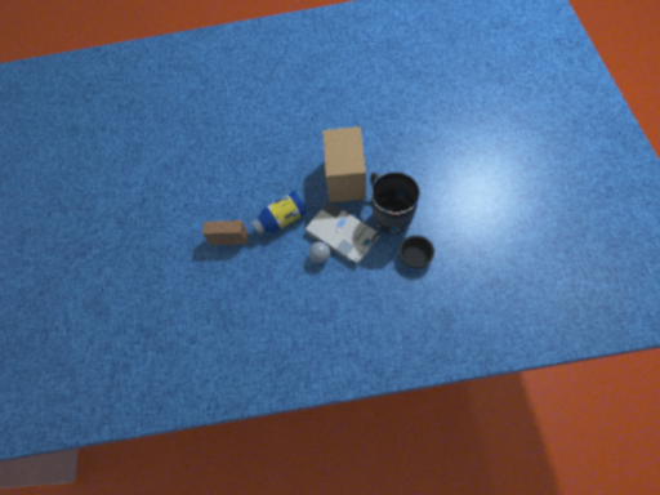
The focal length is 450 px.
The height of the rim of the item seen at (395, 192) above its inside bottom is 93 mm.
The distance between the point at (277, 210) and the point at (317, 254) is 118 mm.
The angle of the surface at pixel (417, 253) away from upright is 89°.
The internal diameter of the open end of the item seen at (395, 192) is 84 mm.
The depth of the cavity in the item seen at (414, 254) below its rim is 20 mm.
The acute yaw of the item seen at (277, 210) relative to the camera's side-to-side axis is 33°.
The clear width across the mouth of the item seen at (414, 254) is 57 mm.
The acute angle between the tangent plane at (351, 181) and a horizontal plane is 89°.
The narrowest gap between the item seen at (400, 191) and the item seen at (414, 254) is 19 mm.
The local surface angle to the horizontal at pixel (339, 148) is 0°.
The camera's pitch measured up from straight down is 25°.
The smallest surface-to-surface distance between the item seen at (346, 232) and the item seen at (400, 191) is 10 mm.
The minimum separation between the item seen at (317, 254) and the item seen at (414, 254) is 129 mm.
